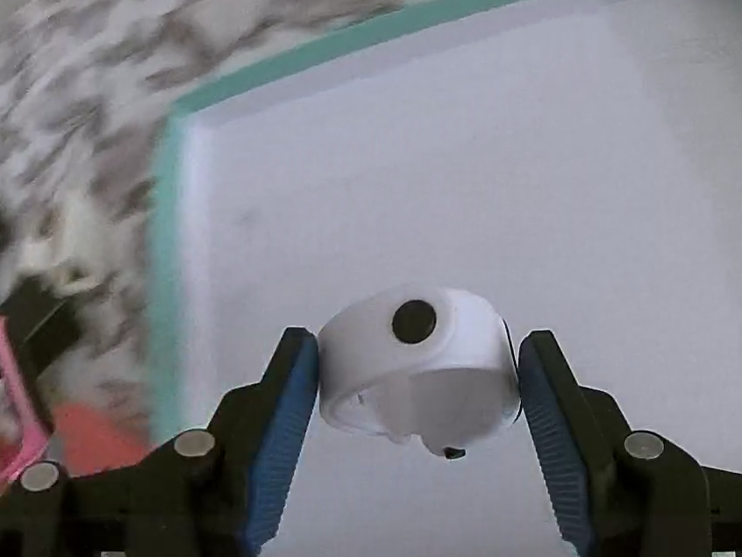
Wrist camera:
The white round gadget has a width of four centimetres.
